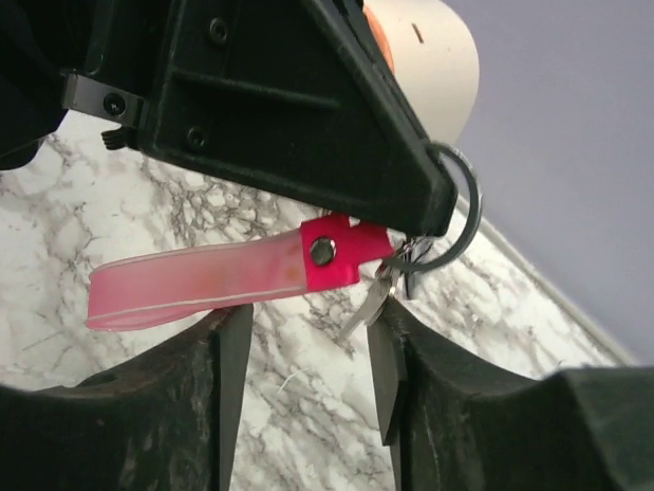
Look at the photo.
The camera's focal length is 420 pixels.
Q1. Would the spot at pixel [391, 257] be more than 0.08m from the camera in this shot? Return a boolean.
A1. True

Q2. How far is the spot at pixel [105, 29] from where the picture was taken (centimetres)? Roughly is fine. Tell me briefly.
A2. The spot at pixel [105, 29] is at a depth of 11cm.

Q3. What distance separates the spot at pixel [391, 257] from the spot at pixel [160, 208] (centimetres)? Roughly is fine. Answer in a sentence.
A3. From the spot at pixel [391, 257] to the spot at pixel [160, 208] it is 44cm.

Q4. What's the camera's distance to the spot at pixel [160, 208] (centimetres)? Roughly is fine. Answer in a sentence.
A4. From where the picture was taken, the spot at pixel [160, 208] is about 48cm away.

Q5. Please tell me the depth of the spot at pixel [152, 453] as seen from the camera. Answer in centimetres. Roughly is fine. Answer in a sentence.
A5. Seen from the camera, the spot at pixel [152, 453] lies at a depth of 6cm.

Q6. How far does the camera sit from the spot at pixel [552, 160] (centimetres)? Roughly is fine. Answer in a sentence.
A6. The spot at pixel [552, 160] appears at a camera distance of 58cm.

